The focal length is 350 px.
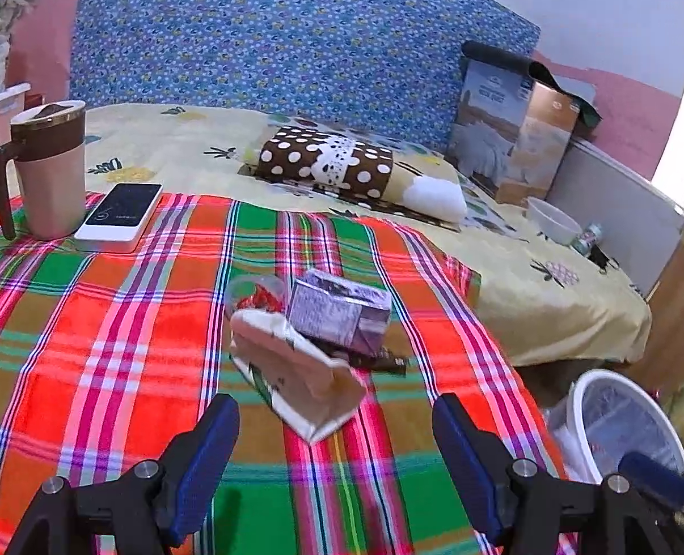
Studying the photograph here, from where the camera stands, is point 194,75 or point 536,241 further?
point 194,75

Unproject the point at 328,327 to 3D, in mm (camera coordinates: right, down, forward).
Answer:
(-10, 34, 239)

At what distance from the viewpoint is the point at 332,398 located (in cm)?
19.1

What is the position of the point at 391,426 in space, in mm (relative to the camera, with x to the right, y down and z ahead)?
(33, 98, 215)

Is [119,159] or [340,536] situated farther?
[119,159]

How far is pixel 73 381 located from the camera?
169 mm

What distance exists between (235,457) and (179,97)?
1362 millimetres

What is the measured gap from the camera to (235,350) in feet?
0.733

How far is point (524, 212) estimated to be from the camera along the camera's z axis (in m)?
1.173

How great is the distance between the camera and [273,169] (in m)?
0.715

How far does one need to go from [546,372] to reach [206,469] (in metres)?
1.254

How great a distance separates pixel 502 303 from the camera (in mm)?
623

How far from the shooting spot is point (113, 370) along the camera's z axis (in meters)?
0.186

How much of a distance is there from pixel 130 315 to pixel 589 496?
0.280 m

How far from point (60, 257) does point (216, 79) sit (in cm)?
115.4

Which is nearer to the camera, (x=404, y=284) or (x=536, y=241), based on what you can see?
(x=404, y=284)

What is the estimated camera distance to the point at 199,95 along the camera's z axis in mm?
1134

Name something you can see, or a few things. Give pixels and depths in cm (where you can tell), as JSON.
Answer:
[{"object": "phone", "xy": [119, 219], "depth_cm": 31.1}, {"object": "small carton", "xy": [340, 312], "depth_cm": 23.5}, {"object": "mug", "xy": [50, 171]}, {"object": "plaid cloth", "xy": [59, 363], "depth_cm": 17.3}, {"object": "crumpled cream wrapper", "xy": [300, 375]}, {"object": "dark flat wrapper", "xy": [382, 361], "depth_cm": 25.6}]
